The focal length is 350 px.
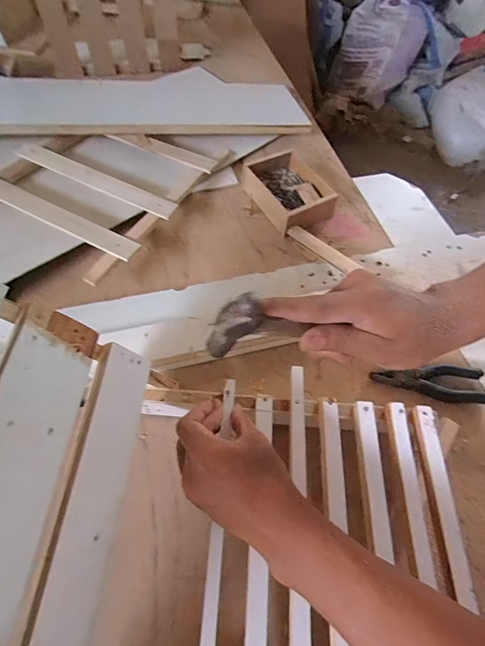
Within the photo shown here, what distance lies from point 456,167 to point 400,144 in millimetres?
316

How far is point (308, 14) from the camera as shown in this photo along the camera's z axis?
70.99 inches

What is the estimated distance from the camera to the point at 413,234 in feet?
1.970

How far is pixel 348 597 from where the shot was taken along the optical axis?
0.249 metres

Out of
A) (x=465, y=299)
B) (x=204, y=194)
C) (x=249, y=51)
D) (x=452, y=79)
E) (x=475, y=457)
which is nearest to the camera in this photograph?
(x=465, y=299)

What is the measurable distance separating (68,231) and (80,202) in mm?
83

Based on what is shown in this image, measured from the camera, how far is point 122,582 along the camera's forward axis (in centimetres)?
34.5

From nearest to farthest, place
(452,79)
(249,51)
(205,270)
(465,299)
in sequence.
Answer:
1. (465,299)
2. (205,270)
3. (249,51)
4. (452,79)

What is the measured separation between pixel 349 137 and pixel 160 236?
1.751m

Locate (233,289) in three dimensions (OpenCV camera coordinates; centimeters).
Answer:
(-1.4, -4.9, 51.4)

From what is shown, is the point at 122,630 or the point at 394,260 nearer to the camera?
the point at 122,630

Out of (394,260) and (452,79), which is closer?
(394,260)

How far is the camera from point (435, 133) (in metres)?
1.879

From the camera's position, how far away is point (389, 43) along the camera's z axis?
1.848 metres

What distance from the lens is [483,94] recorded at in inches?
74.39

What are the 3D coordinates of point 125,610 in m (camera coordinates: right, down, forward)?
(-0.110, 0.272, 0.331)

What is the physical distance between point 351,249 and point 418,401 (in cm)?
26.5

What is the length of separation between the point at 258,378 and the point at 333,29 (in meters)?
2.212

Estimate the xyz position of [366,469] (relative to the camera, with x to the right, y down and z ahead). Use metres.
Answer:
(0.128, 0.150, 0.360)

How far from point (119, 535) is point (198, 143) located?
64.5 centimetres

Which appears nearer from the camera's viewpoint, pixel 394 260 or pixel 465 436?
pixel 465 436

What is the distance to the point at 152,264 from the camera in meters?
0.550

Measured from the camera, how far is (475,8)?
1.818 meters
